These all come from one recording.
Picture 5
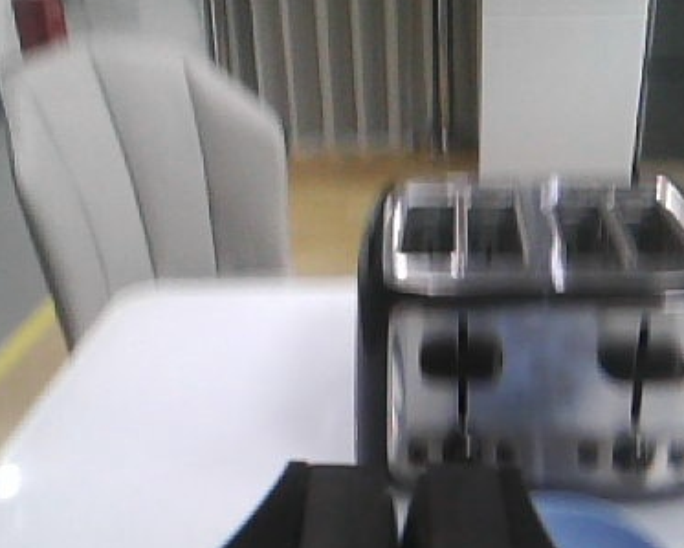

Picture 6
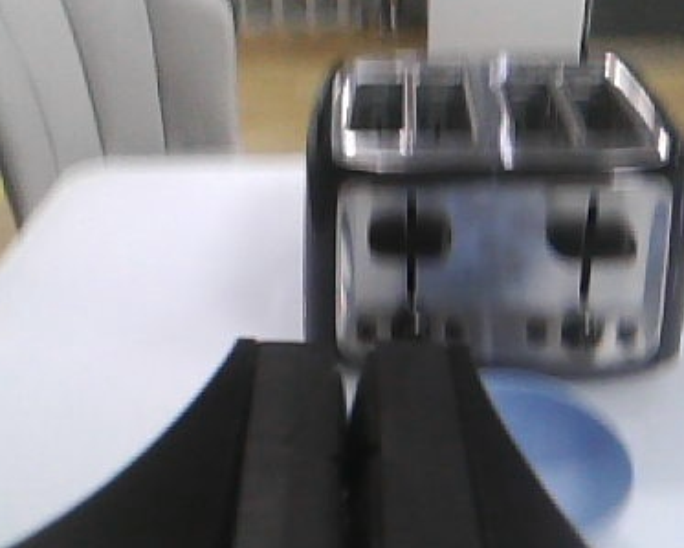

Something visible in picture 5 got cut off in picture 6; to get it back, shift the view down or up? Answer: up
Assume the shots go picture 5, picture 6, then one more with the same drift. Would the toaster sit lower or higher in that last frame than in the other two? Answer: higher
